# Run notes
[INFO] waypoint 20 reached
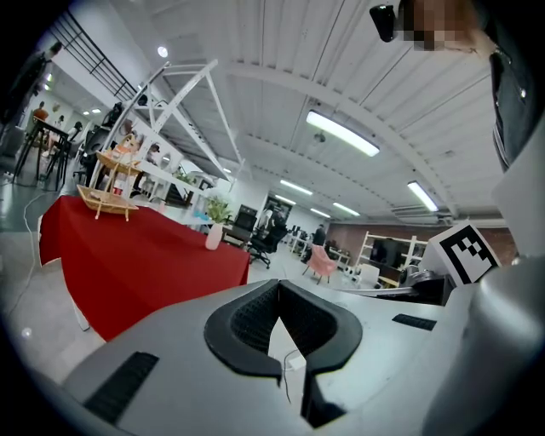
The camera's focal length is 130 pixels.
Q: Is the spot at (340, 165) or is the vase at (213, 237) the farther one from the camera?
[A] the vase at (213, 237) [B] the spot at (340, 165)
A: [B] the spot at (340, 165)
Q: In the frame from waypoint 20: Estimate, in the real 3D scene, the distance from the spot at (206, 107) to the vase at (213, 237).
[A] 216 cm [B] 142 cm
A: [B] 142 cm
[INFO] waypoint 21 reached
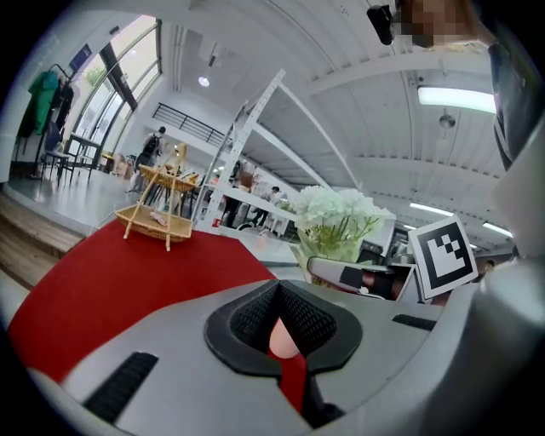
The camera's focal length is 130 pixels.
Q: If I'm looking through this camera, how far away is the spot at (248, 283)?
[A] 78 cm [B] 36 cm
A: [B] 36 cm
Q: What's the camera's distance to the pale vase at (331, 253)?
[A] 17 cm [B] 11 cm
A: [A] 17 cm
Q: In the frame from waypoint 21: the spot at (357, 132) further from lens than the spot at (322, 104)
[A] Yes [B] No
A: [A] Yes
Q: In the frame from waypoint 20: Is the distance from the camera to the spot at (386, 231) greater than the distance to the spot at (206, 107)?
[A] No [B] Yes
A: [B] Yes
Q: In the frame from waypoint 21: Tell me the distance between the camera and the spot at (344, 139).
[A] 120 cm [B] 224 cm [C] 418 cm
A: [B] 224 cm
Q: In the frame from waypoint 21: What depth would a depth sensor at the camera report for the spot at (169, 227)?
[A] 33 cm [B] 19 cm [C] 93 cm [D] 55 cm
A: [A] 33 cm
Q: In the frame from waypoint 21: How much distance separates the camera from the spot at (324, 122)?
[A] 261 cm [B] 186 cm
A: [B] 186 cm
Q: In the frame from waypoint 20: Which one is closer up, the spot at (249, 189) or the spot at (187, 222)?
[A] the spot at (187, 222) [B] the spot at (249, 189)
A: [A] the spot at (187, 222)
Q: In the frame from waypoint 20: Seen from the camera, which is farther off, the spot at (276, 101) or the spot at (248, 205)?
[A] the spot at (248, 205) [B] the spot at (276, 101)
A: [A] the spot at (248, 205)
